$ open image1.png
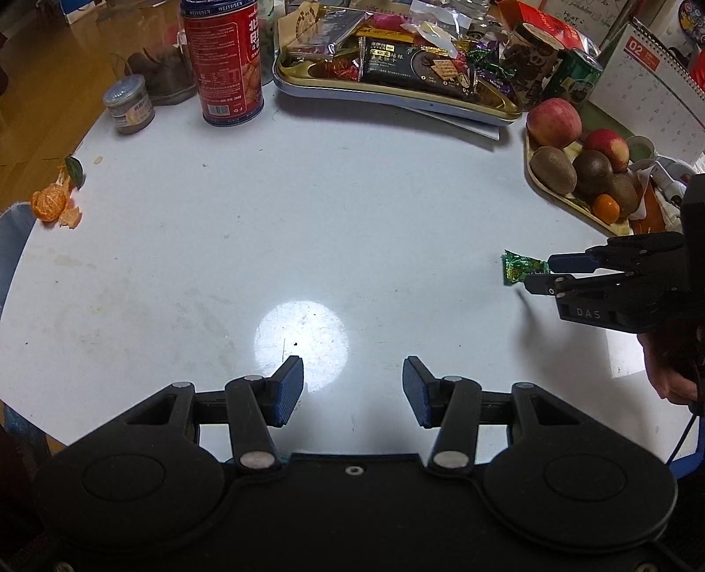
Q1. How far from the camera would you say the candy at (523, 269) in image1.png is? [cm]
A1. 28.4cm.

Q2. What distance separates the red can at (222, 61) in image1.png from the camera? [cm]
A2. 23.8cm.

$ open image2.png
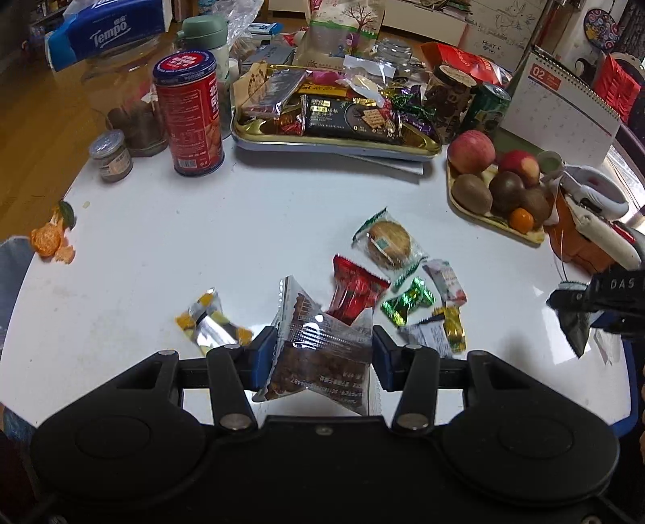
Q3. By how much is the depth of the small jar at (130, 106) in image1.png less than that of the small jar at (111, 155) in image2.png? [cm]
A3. 4.3cm.

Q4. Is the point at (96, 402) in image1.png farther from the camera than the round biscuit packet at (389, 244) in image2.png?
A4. No.

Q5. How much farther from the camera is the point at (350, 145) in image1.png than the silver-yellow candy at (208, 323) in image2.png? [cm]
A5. 6.8cm.

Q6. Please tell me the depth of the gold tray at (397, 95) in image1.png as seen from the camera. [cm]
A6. 30.0cm.

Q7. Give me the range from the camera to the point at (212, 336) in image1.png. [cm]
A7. 23.7cm.

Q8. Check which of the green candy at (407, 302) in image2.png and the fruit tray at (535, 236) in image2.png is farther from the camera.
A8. The fruit tray.

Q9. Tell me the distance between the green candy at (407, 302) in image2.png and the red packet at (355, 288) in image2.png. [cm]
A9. 6.6cm.

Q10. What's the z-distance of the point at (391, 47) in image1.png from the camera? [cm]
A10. 28.3cm.

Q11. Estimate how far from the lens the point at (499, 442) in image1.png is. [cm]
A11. 23.0cm.

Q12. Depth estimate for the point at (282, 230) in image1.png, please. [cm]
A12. 27.8cm.

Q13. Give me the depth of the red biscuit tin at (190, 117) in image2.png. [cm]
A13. 28.4cm.

